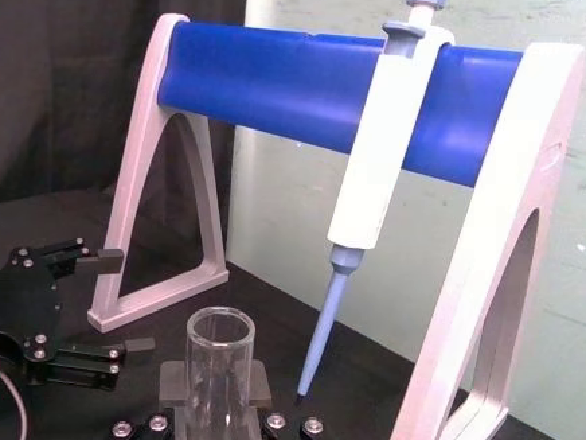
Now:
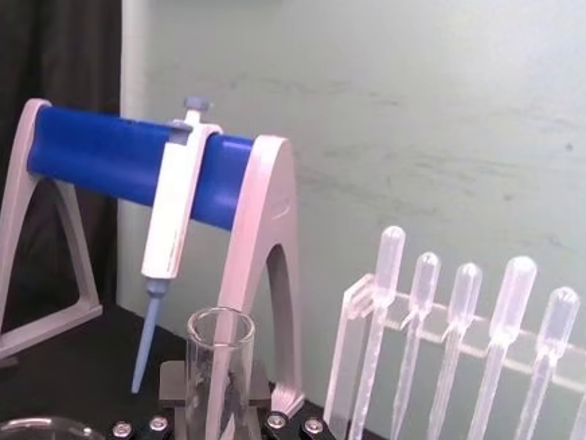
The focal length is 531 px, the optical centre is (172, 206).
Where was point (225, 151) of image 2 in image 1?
[466, 69]
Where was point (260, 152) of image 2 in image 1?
[536, 68]
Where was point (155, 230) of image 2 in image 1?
[352, 184]
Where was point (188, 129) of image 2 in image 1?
[418, 34]
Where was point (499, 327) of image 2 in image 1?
out of view
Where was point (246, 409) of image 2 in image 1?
on the gripper
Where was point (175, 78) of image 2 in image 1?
[313, 7]
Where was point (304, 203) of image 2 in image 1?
hidden
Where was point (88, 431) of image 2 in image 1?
out of view
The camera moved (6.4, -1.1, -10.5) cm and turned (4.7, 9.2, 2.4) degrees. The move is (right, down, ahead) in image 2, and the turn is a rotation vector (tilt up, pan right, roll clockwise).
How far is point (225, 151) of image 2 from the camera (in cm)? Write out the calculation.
Match in image 1: (466, 69)
Lens distortion: small
With the camera's turn undone = (466, 69) rotated by (-4.7, -9.2, -2.4) degrees = (354, 113)
Shift in x = 354 − 225 = 129 px
Pixels from centre = 354 − 172 = 182 px
Depth = (focal length × move right − pixels from centre × move ahead) ÷ shift = (531 × 6.4 − 182 × (-10.5)) ÷ 129 = (3398.4 − (-1911)) ÷ 129 = 5309.4 ÷ 129 = 41.2 cm
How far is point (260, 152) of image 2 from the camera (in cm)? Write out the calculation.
Match in image 1: (536, 68)
Lens distortion: small
With the camera's turn undone = (536, 68) rotated by (-4.7, -9.2, -2.4) degrees = (413, 112)
Shift in x = 413 − 260 = 153 px
Pixels from centre = 413 − 172 = 241 px
Depth = (focal length × move right − pixels from centre × move ahead) ÷ shift = (531 × 6.4 − 241 × (-10.5)) ÷ 153 = (3398.4 − (-2530.5)) ÷ 153 = 5928.9 ÷ 153 = 38.8 cm
